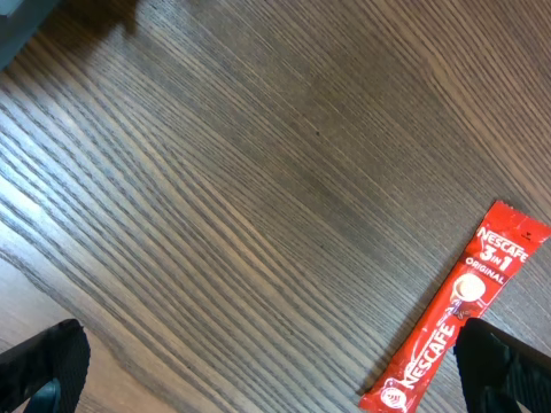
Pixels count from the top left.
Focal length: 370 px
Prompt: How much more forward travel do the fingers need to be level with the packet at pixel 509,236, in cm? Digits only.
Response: 11.6

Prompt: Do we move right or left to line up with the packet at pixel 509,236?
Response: right

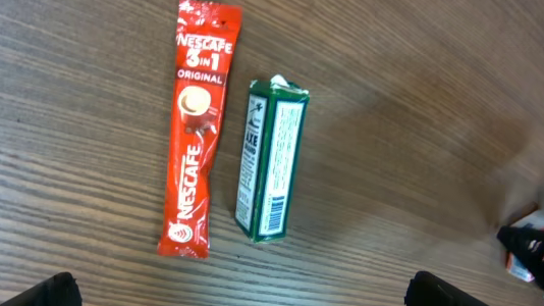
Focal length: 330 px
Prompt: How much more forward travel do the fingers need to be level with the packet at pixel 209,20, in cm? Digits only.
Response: 12.8

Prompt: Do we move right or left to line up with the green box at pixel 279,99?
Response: right

